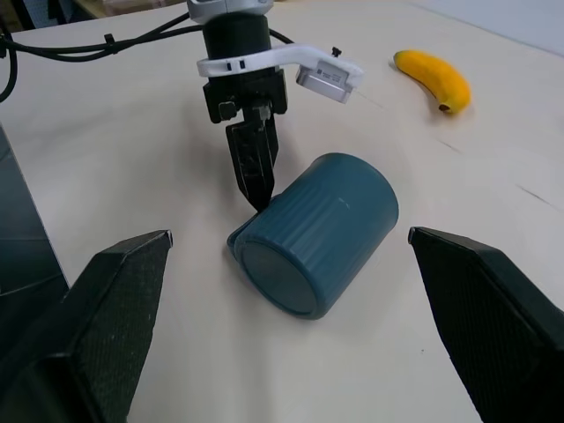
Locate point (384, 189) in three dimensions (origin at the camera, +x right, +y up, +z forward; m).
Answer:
(0.077, 0.014, 0.244)

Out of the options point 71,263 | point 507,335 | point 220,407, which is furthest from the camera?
point 71,263

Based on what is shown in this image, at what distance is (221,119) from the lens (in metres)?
0.253

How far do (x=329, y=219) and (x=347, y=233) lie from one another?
0.015 m

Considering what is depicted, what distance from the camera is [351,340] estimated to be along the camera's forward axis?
232 mm

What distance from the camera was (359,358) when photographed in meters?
0.225

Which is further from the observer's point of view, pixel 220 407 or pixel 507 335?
pixel 220 407

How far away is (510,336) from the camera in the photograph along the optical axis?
6.1cm

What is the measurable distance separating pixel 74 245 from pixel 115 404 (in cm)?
24.3

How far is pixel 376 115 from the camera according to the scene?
0.426 meters

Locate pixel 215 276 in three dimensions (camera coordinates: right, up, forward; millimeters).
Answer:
(-44, -50, 260)

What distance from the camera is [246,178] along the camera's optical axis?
257 mm

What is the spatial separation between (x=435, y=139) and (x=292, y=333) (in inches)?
11.46

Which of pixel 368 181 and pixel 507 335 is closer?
pixel 507 335

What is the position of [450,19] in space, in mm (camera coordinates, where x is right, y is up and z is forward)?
(348, 374, 679)

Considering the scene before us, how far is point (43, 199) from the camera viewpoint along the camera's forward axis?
0.998 ft

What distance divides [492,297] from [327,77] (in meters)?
0.211

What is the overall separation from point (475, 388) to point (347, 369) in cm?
16.2

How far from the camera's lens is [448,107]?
16.83 inches

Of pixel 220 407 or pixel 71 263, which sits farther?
pixel 71 263

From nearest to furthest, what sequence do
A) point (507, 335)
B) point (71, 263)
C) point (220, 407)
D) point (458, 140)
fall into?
point (507, 335), point (220, 407), point (71, 263), point (458, 140)

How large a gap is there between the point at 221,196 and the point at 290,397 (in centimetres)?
17.1

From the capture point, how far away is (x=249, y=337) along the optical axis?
0.757ft
